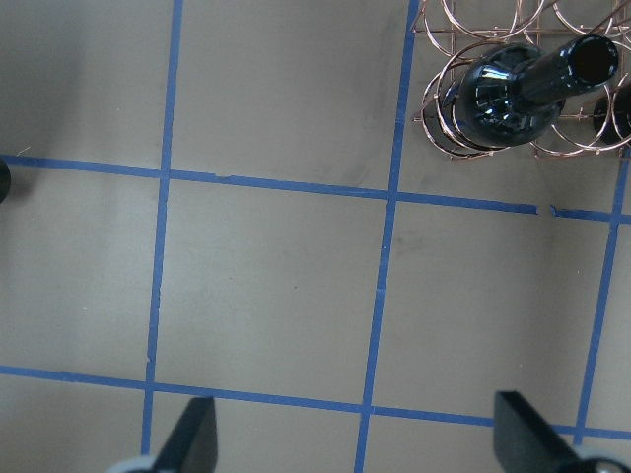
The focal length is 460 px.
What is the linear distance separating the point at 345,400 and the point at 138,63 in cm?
43.0

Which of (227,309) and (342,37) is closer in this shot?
(342,37)

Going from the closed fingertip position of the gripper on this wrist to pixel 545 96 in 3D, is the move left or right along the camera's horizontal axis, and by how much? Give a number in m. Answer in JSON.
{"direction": "right", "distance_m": 0.118}

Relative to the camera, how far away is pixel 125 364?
51.5 centimetres

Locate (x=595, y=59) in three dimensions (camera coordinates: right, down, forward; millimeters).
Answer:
(135, -86, 224)

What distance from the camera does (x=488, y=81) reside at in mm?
309

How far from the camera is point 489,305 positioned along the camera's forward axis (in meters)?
0.497

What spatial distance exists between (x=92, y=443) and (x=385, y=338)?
1.187 ft

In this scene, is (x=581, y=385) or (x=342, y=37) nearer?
(x=342, y=37)

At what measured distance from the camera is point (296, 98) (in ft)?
1.575

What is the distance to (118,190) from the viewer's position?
0.495 m

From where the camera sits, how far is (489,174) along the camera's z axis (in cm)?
48.3

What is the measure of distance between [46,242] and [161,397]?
0.706ft

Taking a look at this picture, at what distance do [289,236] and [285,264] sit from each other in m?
0.032

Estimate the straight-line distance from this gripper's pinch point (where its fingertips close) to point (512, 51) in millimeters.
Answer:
267

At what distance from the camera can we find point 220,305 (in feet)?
1.658

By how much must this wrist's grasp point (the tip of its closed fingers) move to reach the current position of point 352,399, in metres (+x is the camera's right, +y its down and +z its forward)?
(0.024, 0.127, 0.353)

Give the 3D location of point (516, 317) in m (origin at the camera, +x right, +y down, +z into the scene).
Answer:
(0.213, 0.092, 0.498)

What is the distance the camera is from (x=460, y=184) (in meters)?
0.485

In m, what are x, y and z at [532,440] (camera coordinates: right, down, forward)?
(0.055, 0.054, 0.118)

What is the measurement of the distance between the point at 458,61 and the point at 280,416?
431 mm

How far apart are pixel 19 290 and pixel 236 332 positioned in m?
0.249

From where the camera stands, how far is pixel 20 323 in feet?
1.686

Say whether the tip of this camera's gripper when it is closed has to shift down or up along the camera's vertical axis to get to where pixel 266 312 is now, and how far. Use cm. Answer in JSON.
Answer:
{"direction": "down", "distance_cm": 2.8}
